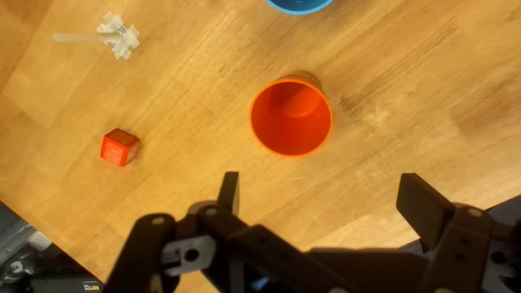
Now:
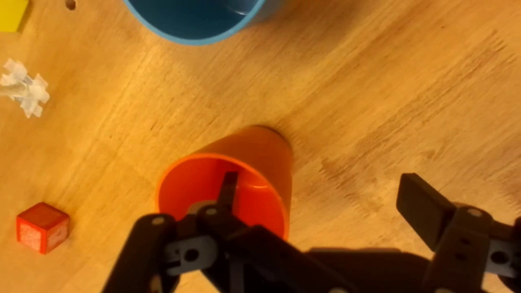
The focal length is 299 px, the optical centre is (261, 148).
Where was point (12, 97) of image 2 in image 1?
[105, 42]
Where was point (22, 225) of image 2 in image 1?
[107, 143]
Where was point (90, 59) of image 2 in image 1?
[178, 17]
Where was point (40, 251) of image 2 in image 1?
[120, 165]
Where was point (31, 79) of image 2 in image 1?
[125, 29]
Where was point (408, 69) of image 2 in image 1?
[402, 37]
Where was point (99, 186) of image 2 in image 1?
[169, 115]
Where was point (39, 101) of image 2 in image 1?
[129, 46]
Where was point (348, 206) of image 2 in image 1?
[354, 128]
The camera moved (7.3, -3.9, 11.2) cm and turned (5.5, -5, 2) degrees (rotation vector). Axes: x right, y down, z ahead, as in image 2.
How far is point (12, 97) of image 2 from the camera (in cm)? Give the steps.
In image 1: (105, 42)
Lens distortion: small
Without the rotation = (105, 42) rotated by (-5.5, 5, -2) degrees = (138, 81)
Shift in x = 138 - 12 = 126 px
Pixels from centre = 138 - 261 = -123 px
Depth = (focal length * move right - pixels from centre * move ahead) / shift = (299 * 7.3 - (-123) * 11.2) / 126 = (2182.7 - (-1377.6)) / 126 = 3560.3 / 126 = 28.3 cm
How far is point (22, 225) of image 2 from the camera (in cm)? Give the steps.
In image 1: (107, 143)
Lens distortion: small
Without the rotation = (107, 143) rotated by (-5.5, 5, -2) degrees = (139, 176)
Shift in x = 139 - 22 = 117 px
Pixels from centre = 139 - 261 = -122 px
Depth = (focal length * move right - pixels from centre * move ahead) / shift = (299 * 7.3 - (-122) * 11.2) / 117 = (2182.7 - (-1366.4)) / 117 = 3549.1 / 117 = 30.3 cm
